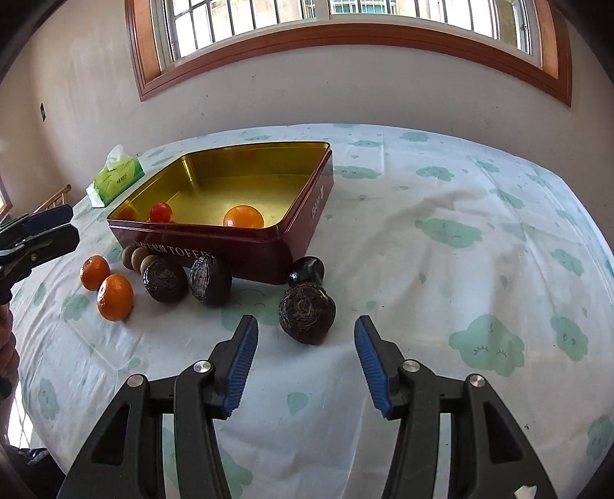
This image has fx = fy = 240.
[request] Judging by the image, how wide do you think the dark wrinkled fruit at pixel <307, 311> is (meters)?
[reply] 0.033 meters
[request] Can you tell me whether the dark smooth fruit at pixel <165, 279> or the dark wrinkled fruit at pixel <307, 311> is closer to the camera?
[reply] The dark wrinkled fruit
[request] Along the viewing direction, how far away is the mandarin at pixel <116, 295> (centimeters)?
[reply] 14.9 centimeters
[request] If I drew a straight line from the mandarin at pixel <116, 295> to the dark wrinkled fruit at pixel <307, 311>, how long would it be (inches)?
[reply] 6.3 inches
